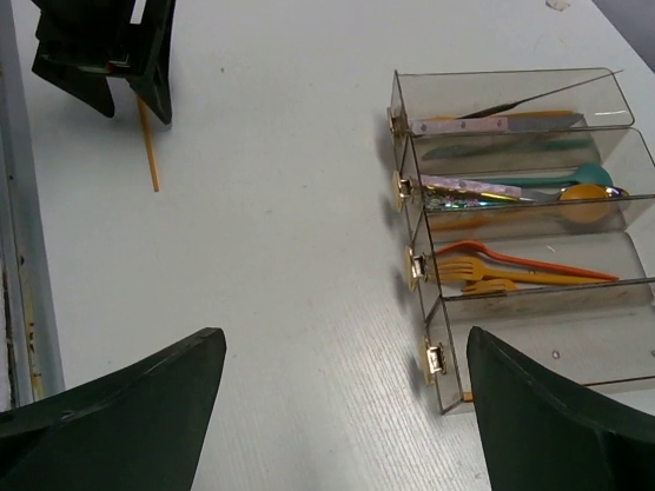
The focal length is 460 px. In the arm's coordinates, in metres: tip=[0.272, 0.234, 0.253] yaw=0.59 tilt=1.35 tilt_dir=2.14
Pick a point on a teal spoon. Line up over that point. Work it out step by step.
Teal spoon: pixel (590, 173)
Going straight down, the gripper lands at: (333, 443)
Offset right in the picture ≈ 0.253 m
Offset up in the picture ≈ 0.263 m
Picture right, in the arm's axes = (cos(yaw), sin(yaw)) = (cos(0.59), sin(0.59)) = (0.831, 0.556)
Picture up, in the arm's axes = (-sin(yaw), cos(yaw)) = (-0.556, 0.831)
Move = offset right × picture right + offset up × picture up = 0.253 × (0.831, 0.556) + 0.263 × (-0.556, 0.831) = (0.064, 0.359) m
New position = tip + move = (0.272, 0.234) + (0.064, 0.359) = (0.336, 0.593) m
Length of the move = √(0.064² + 0.359²) = 0.365 m
Lined up before moving (within 0.02 m)? 0.365 ≥ 0.02, so no
